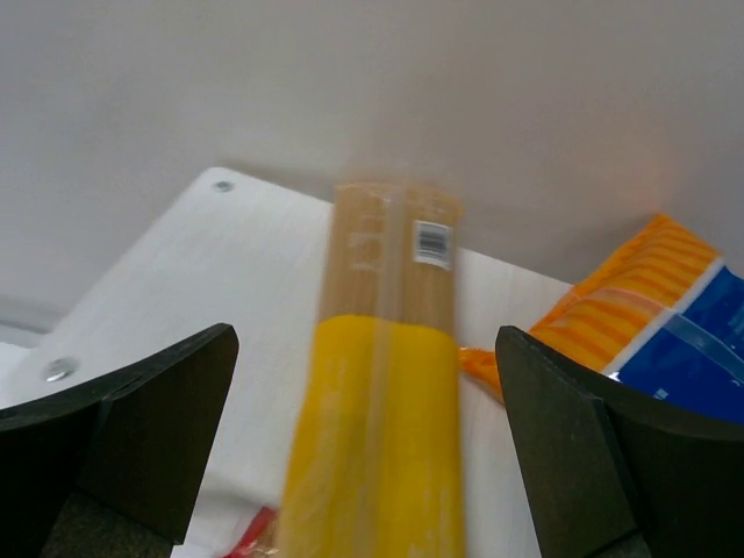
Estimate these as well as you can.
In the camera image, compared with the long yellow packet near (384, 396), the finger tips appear higher.
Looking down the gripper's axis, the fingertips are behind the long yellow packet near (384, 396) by 0.5 inches.
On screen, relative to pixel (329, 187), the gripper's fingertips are lower.
